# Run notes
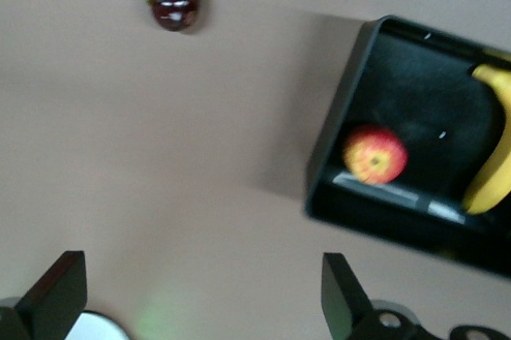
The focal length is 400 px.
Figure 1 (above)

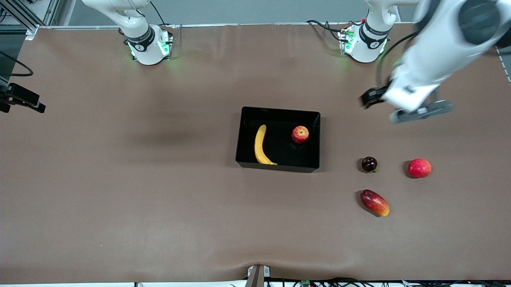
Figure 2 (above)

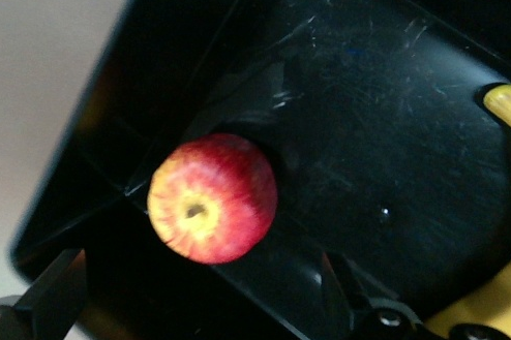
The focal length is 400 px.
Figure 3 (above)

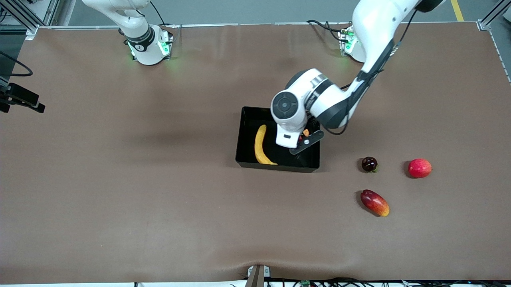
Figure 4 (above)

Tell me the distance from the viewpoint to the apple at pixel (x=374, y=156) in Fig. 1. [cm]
Close to 47.3 centimeters.
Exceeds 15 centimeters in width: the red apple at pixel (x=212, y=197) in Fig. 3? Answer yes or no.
no
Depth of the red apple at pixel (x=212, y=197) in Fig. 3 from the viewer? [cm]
I'd say 20.8 centimeters.
